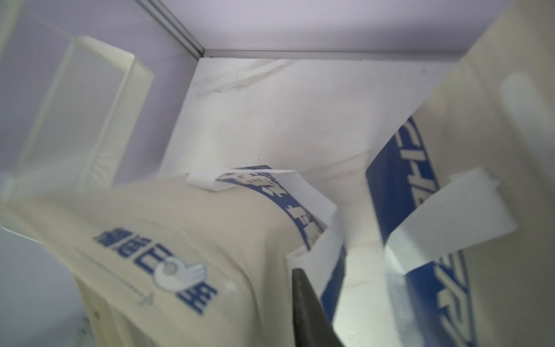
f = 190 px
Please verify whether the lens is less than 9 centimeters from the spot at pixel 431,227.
no
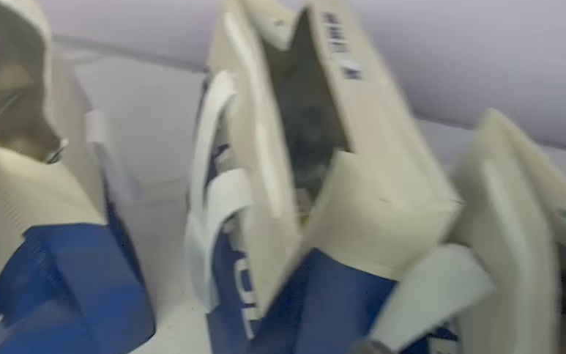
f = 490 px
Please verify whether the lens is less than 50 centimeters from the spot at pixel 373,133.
yes
